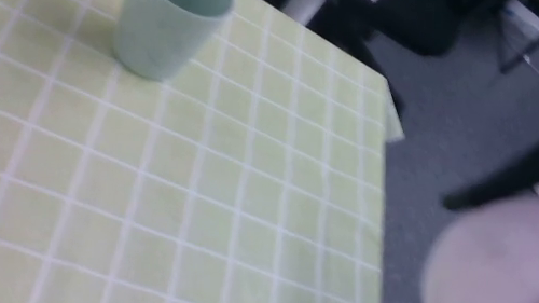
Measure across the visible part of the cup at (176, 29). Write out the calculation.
Physical size ~ 8.3 cm
Opposite edges: (115, 29), (215, 29)
Size in pixels = 215 - 115 = 100 px
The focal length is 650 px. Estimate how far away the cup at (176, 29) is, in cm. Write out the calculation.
Depth = focal length * physical size / size in pixels = 650 * 8.3 / 100 = 54.0 cm
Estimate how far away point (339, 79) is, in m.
0.78
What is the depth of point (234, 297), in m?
0.51
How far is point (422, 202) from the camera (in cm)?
176.3
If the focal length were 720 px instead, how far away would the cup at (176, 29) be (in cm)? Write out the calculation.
Depth = focal length * physical size / size in pixels = 720 * 8.3 / 100 = 59.8 cm
